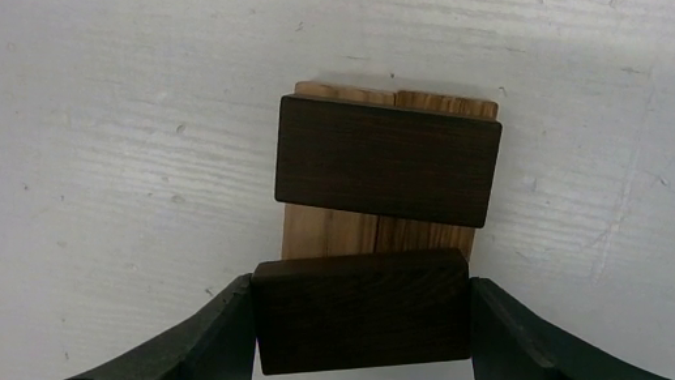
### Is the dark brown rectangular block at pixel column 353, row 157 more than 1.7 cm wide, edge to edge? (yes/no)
Yes.

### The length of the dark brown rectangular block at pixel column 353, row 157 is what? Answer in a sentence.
It measures roughly 5.8 cm.

